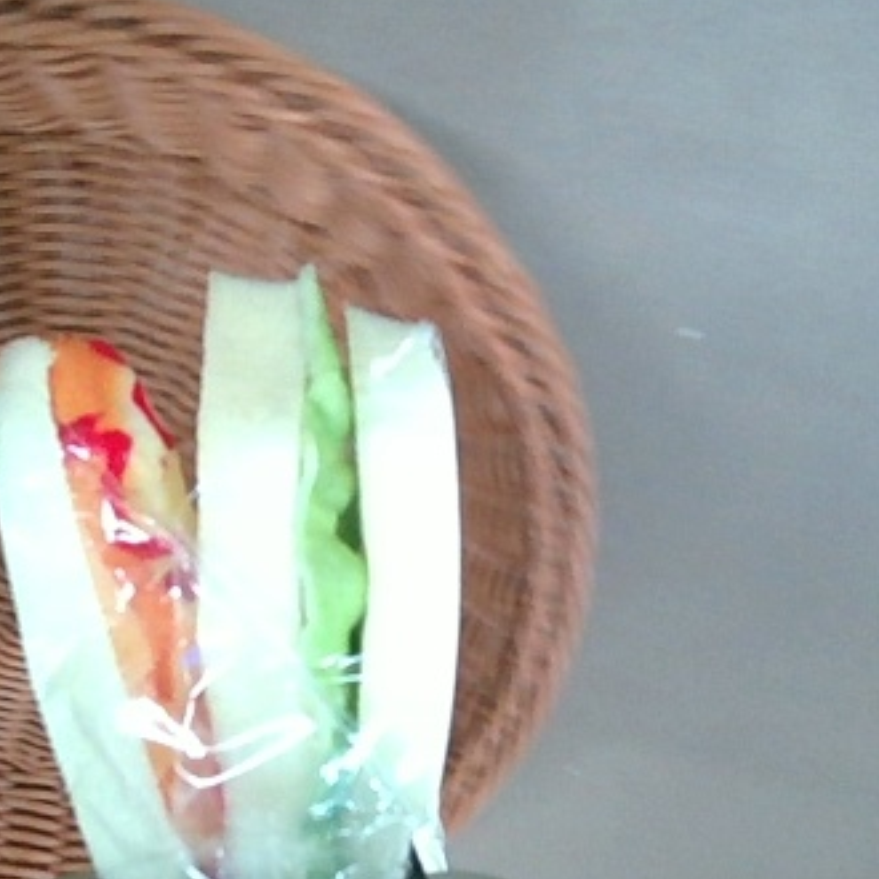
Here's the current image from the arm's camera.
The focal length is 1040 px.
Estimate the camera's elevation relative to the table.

The camera is 12.1 inches above the table.

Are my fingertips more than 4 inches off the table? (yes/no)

Yes

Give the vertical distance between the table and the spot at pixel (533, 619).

Measured up from the table, the spot at pixel (533, 619) is at 2.2 inches.

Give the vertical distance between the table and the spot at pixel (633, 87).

Measured up from the table, the spot at pixel (633, 87) is at 0.0 inches.

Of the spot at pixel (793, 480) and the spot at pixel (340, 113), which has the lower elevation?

Of the spot at pixel (793, 480) and the spot at pixel (340, 113), the spot at pixel (793, 480) is lower.

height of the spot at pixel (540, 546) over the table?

The spot at pixel (540, 546) is 2.2 inches above the table.

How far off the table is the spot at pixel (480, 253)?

Measured up from the table, the spot at pixel (480, 253) is at 2.2 inches.

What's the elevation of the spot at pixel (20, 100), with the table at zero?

Measured up from the table, the spot at pixel (20, 100) is at 1.1 inches.

